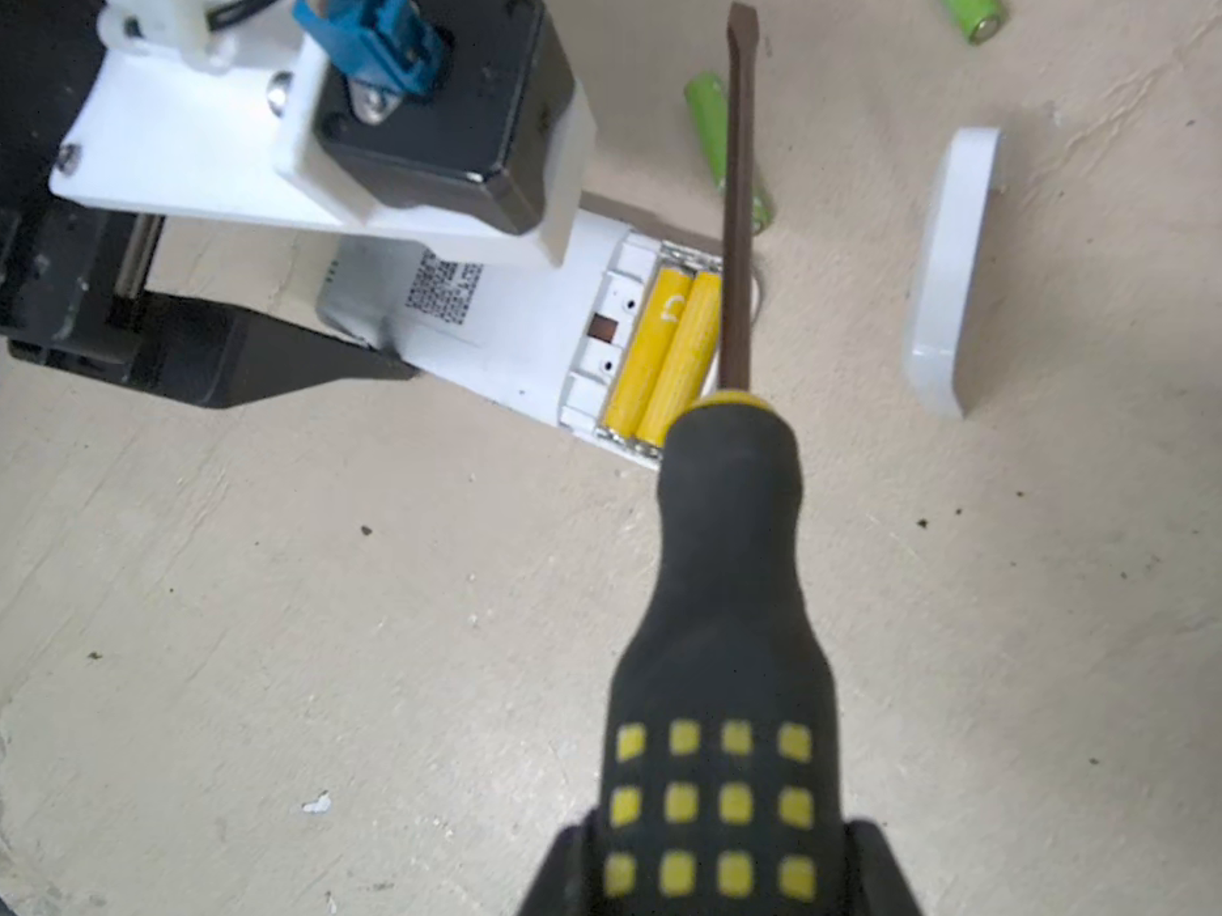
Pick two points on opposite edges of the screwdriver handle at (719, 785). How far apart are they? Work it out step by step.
Real size: about 2.1 cm
Edge pixels: (602, 785), (837, 785)
Apparent size = 837 - 602 = 235 px
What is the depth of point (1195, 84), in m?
0.203
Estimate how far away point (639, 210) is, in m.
0.247
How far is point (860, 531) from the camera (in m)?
0.209
